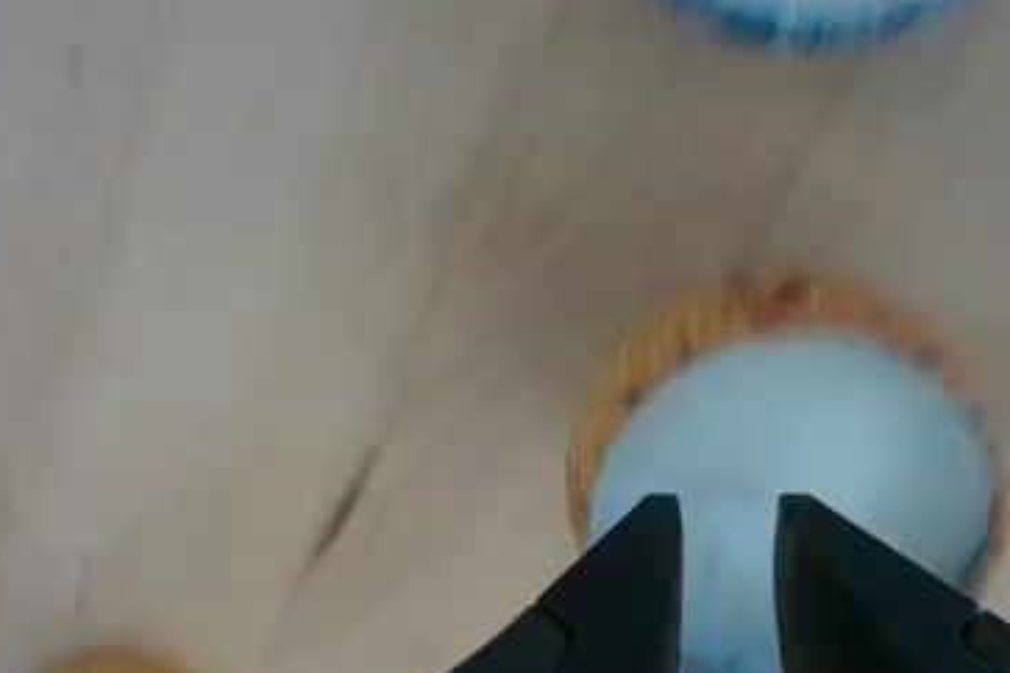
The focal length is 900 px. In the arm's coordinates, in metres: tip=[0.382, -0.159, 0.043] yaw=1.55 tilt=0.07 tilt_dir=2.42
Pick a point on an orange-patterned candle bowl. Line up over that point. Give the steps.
Orange-patterned candle bowl: pixel (786, 479)
Where the gripper would land: (714, 500)
Offset right in the picture ~ 0.009 m
Offset up in the picture ~ 0.004 m
Picture right, in the arm's axes = (cos(yaw), sin(yaw)) = (cos(1.55), sin(1.55)) = (0.021, 1.000)
Picture up, in the arm's axes = (-sin(yaw), cos(yaw)) = (-1.000, 0.021)
Move = offset right * picture right + offset up * picture up = 0.009 * (0.021, 1.000) + 0.004 * (-1.000, 0.021) = (-0.004, 0.009) m
New position = tip + move = (0.382, -0.159) + (-0.004, 0.009) = (0.378, -0.150) m
Length of the move = sqrt((-0.004)**2 + 0.009**2) = 0.010 m
Already lined up (within 0.02 m)? 0.010 < 0.02, so yes
